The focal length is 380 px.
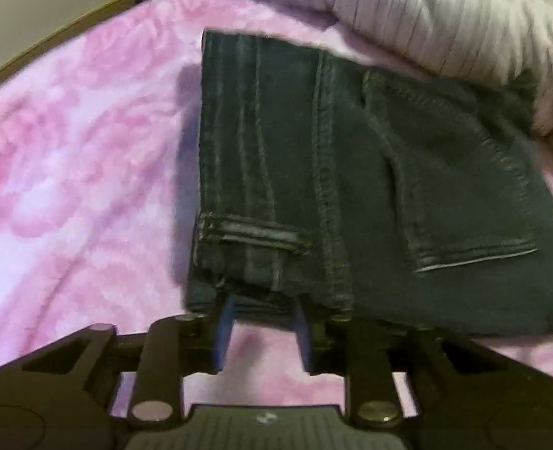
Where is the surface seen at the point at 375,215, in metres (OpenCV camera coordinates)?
(0.058, -0.006, 0.222)

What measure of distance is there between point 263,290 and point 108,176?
10.9 centimetres

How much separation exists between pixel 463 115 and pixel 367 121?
0.381 ft

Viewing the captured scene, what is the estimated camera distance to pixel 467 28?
1.001 feet

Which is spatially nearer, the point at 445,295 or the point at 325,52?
the point at 445,295

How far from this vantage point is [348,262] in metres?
0.200

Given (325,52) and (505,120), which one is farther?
(505,120)

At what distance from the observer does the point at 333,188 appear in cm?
22.3

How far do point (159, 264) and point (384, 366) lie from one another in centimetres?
13.7

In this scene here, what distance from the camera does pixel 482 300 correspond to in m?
0.215

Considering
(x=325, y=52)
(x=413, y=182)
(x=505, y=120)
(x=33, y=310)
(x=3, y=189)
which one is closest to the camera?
(x=33, y=310)

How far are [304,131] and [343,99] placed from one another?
49 millimetres

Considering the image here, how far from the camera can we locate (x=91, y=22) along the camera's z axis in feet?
4.053

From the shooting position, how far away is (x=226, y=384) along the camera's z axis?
16.6cm

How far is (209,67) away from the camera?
242 mm

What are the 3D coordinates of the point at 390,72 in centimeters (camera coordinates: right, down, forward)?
(9.4, -12.5, 29.0)

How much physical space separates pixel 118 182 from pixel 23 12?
1.220 m

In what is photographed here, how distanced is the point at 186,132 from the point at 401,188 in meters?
0.142

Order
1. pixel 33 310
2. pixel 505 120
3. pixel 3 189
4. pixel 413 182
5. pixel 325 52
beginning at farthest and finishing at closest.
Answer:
1. pixel 505 120
2. pixel 325 52
3. pixel 413 182
4. pixel 3 189
5. pixel 33 310

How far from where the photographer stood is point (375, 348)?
0.282 feet

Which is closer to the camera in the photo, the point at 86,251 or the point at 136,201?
the point at 86,251

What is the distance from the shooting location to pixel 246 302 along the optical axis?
0.609 feet

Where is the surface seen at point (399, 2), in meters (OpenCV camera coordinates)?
(0.122, -0.217, 0.320)
